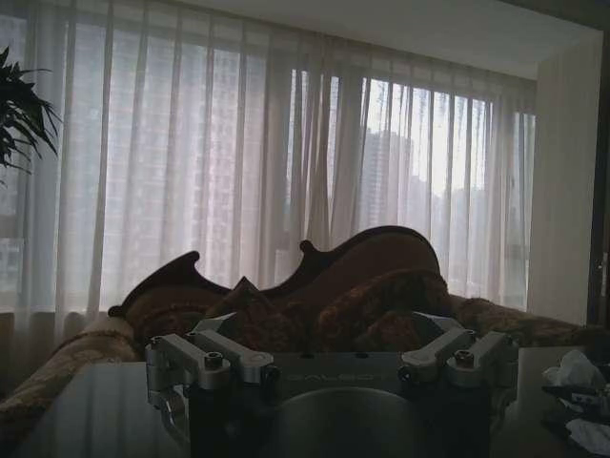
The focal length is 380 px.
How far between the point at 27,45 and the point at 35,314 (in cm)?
149.1

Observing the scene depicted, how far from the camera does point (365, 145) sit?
104.79 inches

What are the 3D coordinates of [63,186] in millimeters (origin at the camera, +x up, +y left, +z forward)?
(262, 1368, 2108)

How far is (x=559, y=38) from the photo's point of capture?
7.035 feet

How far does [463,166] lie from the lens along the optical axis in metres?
2.892

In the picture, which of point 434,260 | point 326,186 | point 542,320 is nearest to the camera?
point 542,320

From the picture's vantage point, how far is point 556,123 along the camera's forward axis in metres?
2.306

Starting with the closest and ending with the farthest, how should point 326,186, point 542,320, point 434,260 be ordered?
1. point 542,320
2. point 434,260
3. point 326,186

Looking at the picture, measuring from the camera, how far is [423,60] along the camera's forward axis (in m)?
2.790

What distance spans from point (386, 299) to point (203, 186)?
1.314 metres

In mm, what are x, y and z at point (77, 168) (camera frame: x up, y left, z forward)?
(367, 1297, 2127)

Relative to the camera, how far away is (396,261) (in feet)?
6.383

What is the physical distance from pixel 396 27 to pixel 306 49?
62.1cm

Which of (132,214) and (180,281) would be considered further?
(132,214)

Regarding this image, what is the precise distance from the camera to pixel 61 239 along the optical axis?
210.6 cm

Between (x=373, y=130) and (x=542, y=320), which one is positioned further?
(x=373, y=130)

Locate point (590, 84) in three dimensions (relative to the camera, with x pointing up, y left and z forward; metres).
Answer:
(0.842, -1.623, 2.108)

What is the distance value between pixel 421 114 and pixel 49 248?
2607 mm

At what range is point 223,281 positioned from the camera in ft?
7.754

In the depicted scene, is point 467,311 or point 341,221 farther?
point 341,221

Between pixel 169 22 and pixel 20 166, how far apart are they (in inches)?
46.76

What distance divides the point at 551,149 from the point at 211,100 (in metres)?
2.152

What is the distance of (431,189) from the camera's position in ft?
9.235
